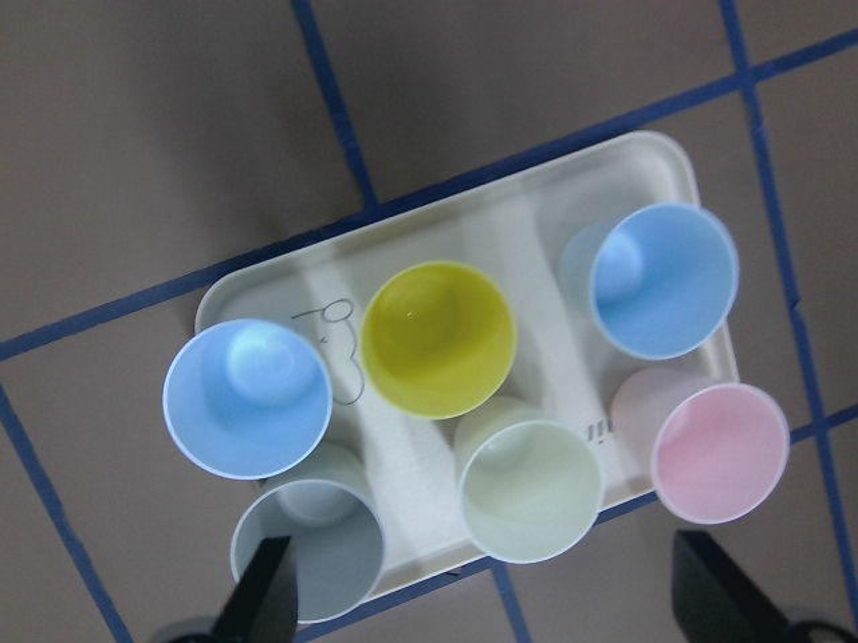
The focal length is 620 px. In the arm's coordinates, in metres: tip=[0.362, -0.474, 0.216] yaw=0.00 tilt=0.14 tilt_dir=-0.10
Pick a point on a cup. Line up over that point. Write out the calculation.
Cup: pixel (248, 398)
Spot straight below the gripper: (420, 405)
Offset right in the image ~ -0.093 m
Offset up in the image ~ -0.009 m
Image right, in the arm's axes = (cos(yaw), sin(yaw)) = (cos(0.00), sin(0.00)) = (1.000, 0.000)
Image up, in the arm's axes = (-sin(yaw), cos(yaw)) = (0.000, 1.000)
Move = offset right * image right + offset up * image up = -0.093 * (1.000, 0.000) + (-0.009) * (0.000, 1.000) = (-0.093, -0.009) m
New position = tip + move = (0.362, -0.474) + (-0.093, -0.009) = (0.269, -0.483) m
Distance to move = sqrt((-0.093)**2 + (-0.009)**2) = 0.093 m
Already lined up (within 0.02 m)? 0.093 >= 0.02, so no
